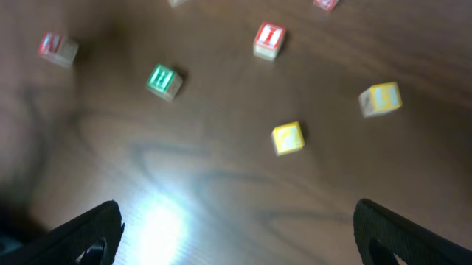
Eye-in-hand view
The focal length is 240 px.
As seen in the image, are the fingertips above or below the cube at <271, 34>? The fingertips appear below the cube at <271, 34> in the image.
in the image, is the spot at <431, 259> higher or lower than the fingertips The spot at <431, 259> is lower in the image.
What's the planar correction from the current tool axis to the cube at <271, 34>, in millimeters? Shift 45 millimeters to the right and 58 millimeters up.
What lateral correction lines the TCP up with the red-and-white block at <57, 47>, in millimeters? About 252 millimeters to the left.
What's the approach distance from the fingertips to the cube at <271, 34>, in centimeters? 25.5 centimeters along the approach axis.
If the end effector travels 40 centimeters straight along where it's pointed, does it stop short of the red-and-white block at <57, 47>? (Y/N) N.
